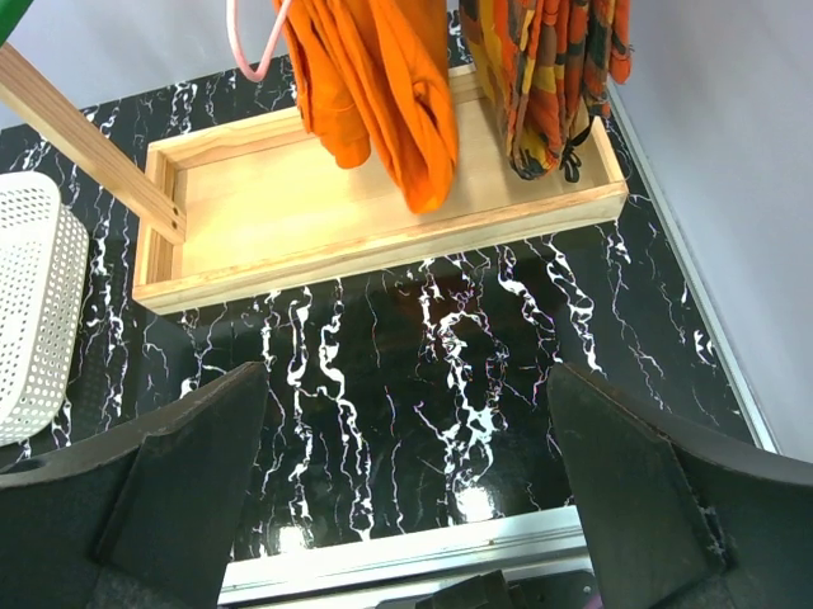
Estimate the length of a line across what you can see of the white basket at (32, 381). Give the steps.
Physical size ≈ 31.4 cm
Edge pixels: (44, 175), (44, 426)
Apparent size = 426 − 175 = 251 px
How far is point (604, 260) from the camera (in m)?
0.55
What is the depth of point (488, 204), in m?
0.59
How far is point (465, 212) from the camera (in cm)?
59.6
